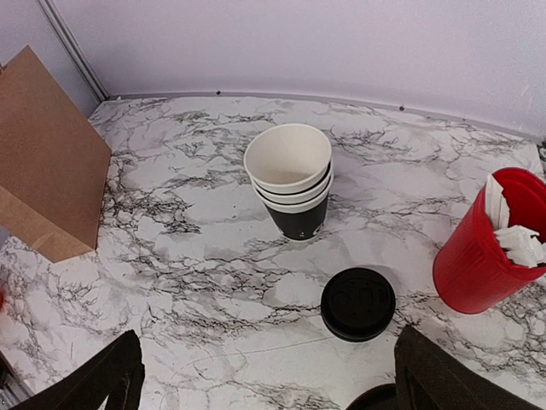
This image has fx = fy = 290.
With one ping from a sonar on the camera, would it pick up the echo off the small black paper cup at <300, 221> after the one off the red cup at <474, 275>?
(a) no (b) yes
(b) yes

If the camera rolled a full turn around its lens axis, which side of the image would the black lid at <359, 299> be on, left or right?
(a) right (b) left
(a) right

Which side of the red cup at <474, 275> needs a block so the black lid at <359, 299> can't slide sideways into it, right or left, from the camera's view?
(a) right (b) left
(b) left

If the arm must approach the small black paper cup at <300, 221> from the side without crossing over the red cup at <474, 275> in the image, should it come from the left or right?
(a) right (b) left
(b) left

